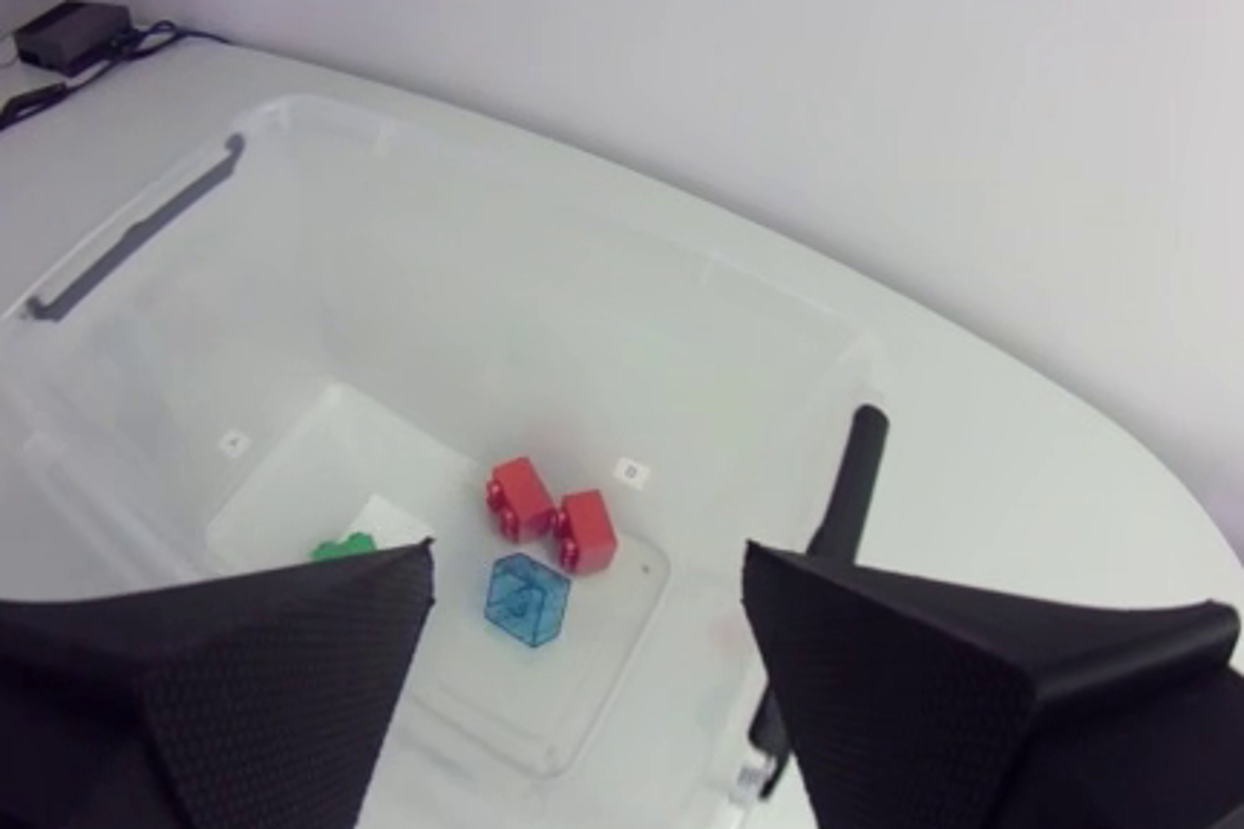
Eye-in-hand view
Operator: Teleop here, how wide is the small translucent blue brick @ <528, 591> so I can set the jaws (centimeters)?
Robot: 3.6 cm
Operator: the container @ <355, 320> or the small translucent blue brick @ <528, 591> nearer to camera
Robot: the small translucent blue brick
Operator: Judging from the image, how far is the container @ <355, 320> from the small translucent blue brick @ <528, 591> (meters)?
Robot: 0.165 m
